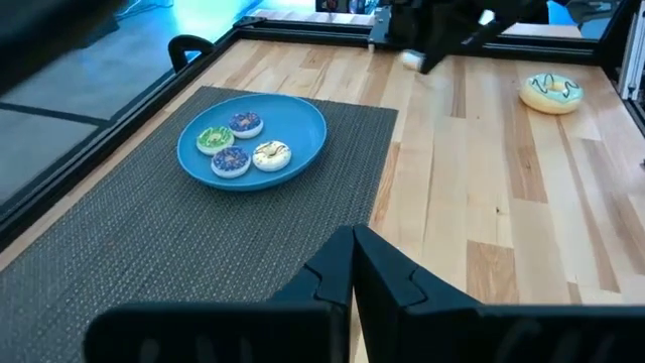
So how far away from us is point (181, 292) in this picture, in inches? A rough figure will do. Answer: 12 in or so.
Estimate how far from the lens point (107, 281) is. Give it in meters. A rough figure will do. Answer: That's 0.32 m.
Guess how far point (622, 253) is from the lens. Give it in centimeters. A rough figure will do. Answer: About 32 cm.
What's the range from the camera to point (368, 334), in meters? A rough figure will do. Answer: About 0.08 m.
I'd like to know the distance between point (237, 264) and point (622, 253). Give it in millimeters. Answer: Estimated: 387 mm.
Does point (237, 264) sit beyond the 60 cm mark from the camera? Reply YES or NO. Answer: NO
